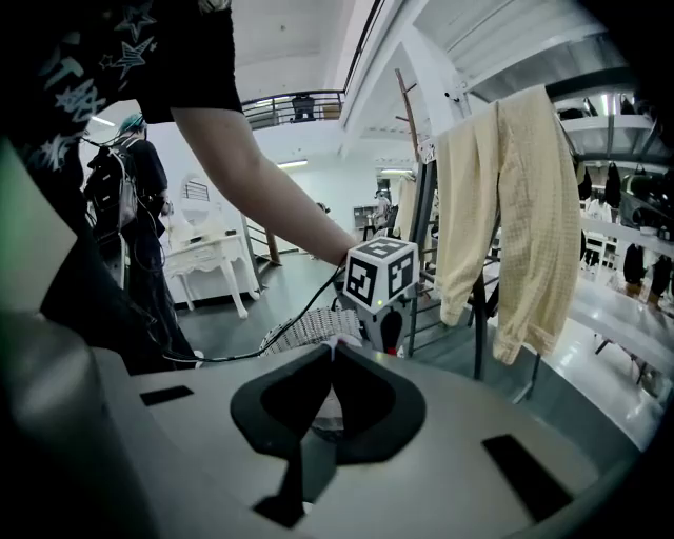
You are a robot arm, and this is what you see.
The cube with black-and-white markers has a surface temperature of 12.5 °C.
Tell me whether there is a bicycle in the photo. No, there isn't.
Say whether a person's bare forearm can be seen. Yes, it can.
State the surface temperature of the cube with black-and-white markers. The cube's surface temperature is 12.5 °C.
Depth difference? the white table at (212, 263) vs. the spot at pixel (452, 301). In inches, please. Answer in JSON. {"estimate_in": 37.8}
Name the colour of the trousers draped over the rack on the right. Cream or beige.
